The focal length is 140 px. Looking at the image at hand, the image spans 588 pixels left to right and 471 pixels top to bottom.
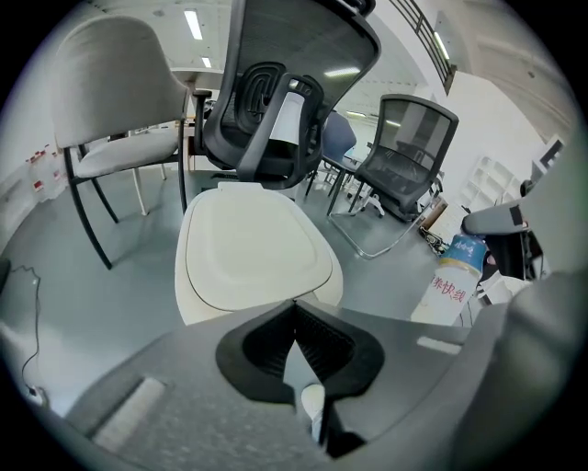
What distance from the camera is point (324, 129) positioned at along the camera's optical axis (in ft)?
3.257

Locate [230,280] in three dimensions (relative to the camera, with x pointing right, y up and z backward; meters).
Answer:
(-0.064, -0.048, -0.129)

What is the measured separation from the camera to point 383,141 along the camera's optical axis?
0.731 metres

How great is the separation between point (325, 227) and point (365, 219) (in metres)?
0.654

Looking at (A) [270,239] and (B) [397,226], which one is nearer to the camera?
(A) [270,239]

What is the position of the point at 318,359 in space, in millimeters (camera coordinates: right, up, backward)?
(17, -87, -75)

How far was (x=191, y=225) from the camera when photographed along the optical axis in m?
0.168

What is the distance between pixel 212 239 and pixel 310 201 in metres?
1.233

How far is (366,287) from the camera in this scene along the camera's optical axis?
70.7 centimetres

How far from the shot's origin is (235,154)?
0.390m

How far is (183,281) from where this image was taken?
0.371 feet

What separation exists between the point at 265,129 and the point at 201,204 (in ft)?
1.044

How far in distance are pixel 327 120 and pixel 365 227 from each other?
40.61 inches

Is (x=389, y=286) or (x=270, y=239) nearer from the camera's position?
(x=270, y=239)

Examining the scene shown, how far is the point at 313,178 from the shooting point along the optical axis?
1.262 meters

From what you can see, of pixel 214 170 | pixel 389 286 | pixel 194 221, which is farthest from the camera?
pixel 214 170

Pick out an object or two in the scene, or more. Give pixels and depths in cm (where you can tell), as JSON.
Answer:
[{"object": "trash bin", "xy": [252, 248], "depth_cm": 16.7}, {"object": "bottle", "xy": [456, 286]}]

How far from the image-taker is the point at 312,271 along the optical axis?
168mm
